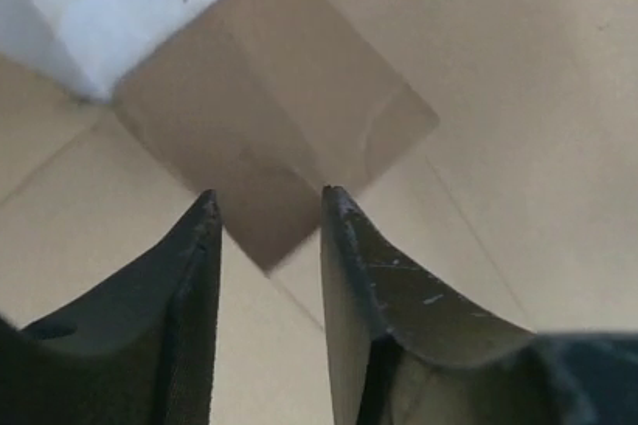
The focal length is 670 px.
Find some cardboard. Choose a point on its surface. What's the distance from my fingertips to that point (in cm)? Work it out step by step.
Where the fingertips would meet: at (275, 203), depth ≈ 14.9 cm
Cardboard: at (266, 104), depth ≈ 18.2 cm
Forward = object depth - fingertip depth = 18.2 - 14.9 = 3.3 cm
Right of the fingertips ≈ -0.2 cm
Down from the fingertips ≈ -2.2 cm
Total distance = √(forward² + right² + down²) = √(3.3² + (-0.2)² + (-2.2)²) = 4.0 cm
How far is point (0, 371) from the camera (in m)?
0.037
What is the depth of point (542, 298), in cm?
24.9
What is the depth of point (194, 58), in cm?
17.0
